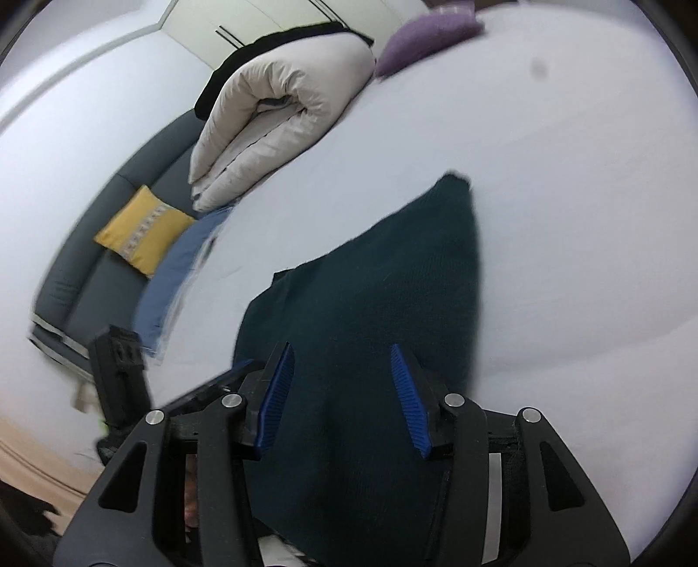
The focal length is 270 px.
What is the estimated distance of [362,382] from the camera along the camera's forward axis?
0.504ft

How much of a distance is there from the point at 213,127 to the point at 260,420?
100.7 cm

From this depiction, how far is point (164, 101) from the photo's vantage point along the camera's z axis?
1.440 meters

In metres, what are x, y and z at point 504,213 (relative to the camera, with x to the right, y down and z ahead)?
(0.127, -0.053, 0.179)

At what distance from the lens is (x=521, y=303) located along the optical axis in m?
0.137

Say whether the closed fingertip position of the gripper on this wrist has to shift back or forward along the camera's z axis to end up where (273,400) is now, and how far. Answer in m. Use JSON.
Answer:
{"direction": "back", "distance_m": 0.044}

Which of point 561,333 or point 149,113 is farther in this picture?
point 149,113

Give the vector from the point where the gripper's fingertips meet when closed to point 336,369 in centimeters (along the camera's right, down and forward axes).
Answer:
(-0.4, 2.1, 3.8)

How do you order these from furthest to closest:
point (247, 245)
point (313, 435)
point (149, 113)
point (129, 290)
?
point (149, 113), point (129, 290), point (247, 245), point (313, 435)

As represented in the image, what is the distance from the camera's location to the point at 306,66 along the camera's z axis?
1.753 feet

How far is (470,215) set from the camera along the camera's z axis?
0.185 m

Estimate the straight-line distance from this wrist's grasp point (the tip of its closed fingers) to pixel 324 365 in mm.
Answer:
50

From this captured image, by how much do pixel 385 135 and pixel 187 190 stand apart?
136.9cm

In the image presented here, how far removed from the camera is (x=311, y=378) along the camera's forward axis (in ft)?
0.571

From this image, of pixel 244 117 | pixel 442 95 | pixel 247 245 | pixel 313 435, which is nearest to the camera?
pixel 313 435

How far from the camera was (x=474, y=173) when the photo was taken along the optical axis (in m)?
0.223

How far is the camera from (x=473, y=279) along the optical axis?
6.24 inches

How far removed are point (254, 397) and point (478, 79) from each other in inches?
20.18

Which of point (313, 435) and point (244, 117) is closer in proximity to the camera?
point (313, 435)

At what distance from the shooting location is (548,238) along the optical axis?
0.142 m

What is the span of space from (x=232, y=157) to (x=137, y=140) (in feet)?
4.126

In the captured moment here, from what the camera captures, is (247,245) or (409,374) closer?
(409,374)

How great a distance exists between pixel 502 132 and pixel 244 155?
0.830 metres

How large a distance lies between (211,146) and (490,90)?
3.138 ft

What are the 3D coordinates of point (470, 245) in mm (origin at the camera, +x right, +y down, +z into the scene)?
(89, -24, 170)

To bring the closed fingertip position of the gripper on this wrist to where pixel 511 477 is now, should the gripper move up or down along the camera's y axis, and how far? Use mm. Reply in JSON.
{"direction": "down", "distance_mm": 20}

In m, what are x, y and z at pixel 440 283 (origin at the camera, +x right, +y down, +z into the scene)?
(0.061, 0.002, 0.159)
